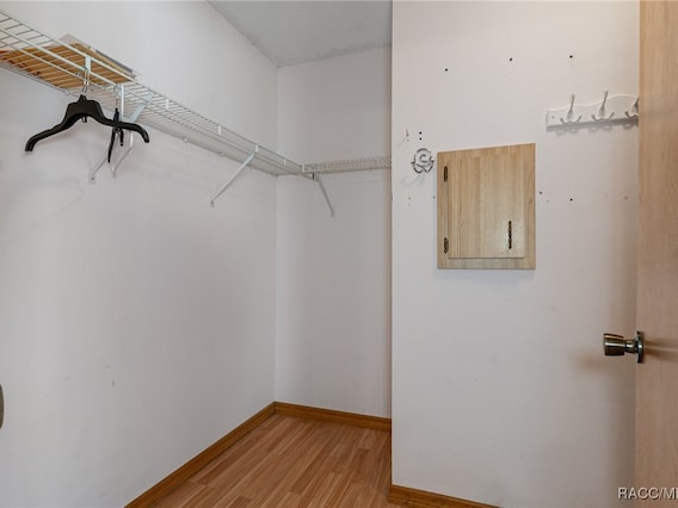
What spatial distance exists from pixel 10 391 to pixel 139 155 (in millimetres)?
1026

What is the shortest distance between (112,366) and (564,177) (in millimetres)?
2054

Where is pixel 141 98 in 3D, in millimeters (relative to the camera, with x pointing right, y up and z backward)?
(-754, 594, -1375)

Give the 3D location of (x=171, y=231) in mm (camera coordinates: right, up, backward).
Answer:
(-847, 112, -1823)

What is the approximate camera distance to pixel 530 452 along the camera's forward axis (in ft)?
5.27

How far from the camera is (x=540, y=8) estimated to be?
1.60m

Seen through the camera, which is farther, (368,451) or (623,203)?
(368,451)

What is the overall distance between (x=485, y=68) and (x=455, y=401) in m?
1.51

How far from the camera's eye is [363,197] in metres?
2.63

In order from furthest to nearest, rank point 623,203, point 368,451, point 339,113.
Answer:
point 339,113 > point 368,451 > point 623,203

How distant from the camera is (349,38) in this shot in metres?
2.48

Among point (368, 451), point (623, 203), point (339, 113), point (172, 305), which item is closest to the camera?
point (623, 203)

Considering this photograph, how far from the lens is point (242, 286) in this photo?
2419 millimetres

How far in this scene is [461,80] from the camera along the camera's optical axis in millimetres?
1713

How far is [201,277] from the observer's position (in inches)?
80.3

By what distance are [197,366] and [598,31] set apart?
2.43m

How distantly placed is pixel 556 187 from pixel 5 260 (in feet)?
6.74

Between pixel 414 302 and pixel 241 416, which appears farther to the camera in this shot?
pixel 241 416

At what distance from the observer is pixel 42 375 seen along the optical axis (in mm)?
1261

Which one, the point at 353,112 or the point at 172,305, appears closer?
the point at 172,305

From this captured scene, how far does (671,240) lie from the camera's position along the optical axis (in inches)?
28.8

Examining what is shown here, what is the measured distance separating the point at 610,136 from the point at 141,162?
199 centimetres

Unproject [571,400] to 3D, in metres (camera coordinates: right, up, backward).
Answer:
(0.96, -0.60, -1.56)
